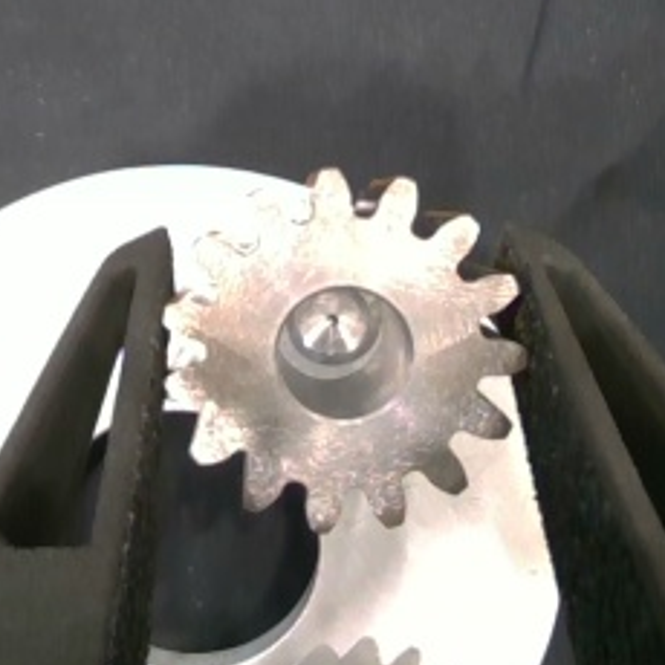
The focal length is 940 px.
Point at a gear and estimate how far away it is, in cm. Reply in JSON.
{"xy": [331, 354], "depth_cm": 10.6}
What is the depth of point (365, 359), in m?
0.106
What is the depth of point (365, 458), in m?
0.107
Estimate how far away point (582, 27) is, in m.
0.159
